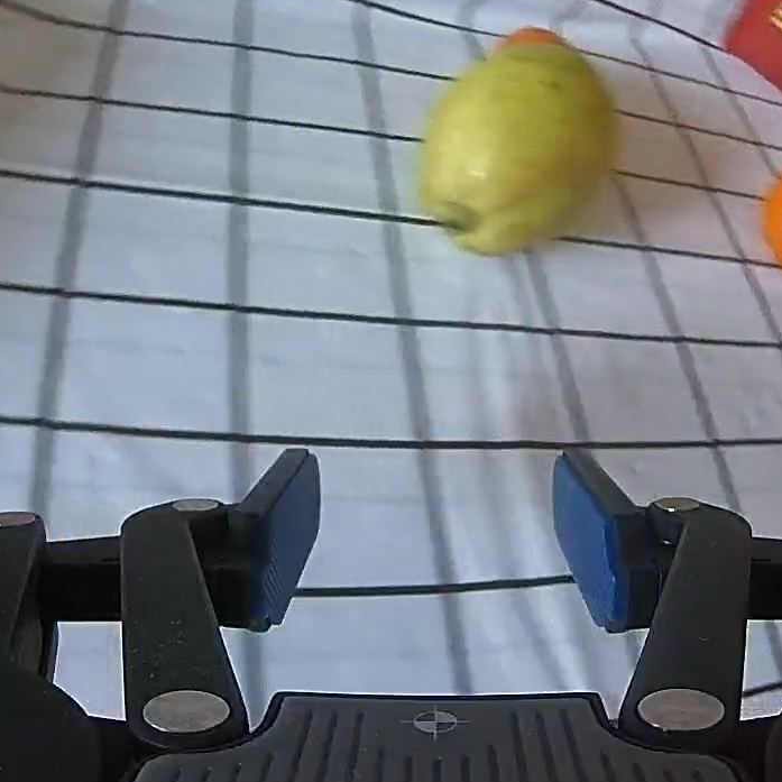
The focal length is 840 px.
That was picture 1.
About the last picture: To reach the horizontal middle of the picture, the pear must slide left.
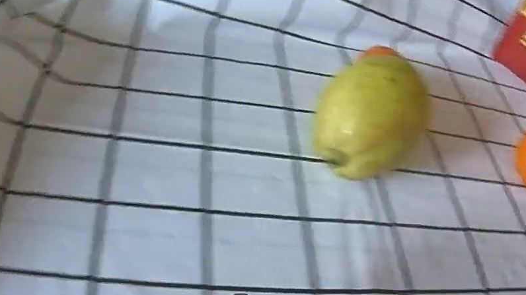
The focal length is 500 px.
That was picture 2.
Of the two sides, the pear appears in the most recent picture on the right.
